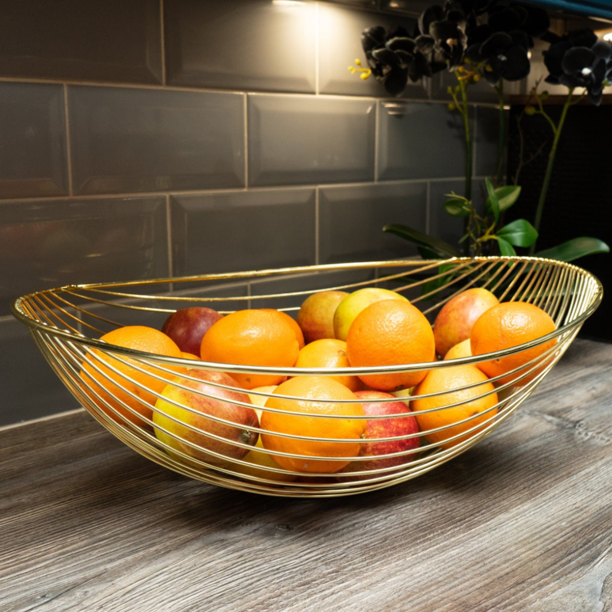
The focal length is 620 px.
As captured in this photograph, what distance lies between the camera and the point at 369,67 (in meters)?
1.06

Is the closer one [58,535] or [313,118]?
[58,535]

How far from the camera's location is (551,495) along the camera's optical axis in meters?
0.59

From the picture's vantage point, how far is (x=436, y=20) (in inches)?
39.5

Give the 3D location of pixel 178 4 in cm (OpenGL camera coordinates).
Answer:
(-17, 41, -84)

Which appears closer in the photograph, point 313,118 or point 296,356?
point 296,356

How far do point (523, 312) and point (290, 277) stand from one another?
1.68 feet

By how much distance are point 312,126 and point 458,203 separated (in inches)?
11.8

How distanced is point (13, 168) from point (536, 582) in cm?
70

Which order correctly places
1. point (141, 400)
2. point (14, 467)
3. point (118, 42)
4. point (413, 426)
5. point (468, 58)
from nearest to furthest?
point (141, 400) → point (413, 426) → point (14, 467) → point (118, 42) → point (468, 58)

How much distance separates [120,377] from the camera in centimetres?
53

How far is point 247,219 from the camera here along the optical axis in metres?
0.97

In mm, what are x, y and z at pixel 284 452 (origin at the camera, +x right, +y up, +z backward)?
(-17, -114, -486)

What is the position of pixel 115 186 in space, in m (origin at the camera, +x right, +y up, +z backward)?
(-0.25, 0.16, -0.83)

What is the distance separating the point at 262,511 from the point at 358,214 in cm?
67

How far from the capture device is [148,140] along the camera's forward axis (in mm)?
851

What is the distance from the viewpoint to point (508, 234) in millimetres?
1003

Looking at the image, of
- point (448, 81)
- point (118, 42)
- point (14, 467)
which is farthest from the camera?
point (448, 81)

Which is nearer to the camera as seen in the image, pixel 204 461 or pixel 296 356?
pixel 204 461

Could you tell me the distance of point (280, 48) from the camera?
0.96 metres

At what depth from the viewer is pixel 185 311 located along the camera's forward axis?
0.70 meters

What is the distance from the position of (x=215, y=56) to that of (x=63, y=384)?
1.66 feet

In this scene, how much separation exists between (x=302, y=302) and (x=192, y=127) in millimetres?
352
